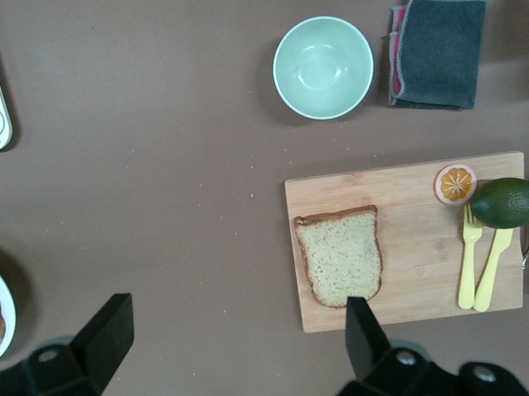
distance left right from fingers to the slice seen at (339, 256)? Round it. 5 in right
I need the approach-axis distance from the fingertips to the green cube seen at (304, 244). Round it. Not in this picture
